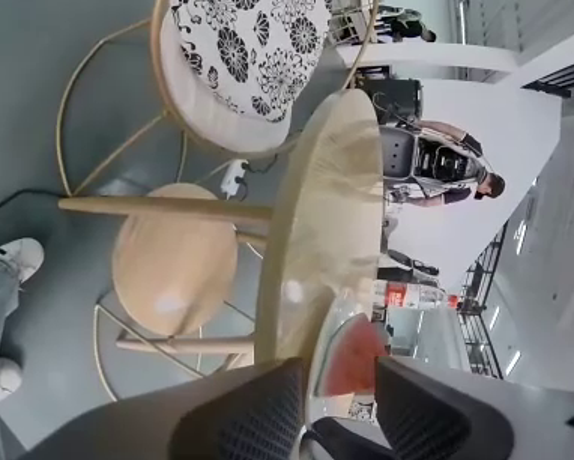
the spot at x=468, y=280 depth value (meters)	4.5
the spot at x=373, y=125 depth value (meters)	0.3
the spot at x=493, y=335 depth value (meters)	4.1
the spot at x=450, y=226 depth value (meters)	3.1
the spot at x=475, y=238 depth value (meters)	3.0
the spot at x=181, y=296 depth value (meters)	0.5
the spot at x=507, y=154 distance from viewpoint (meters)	2.4
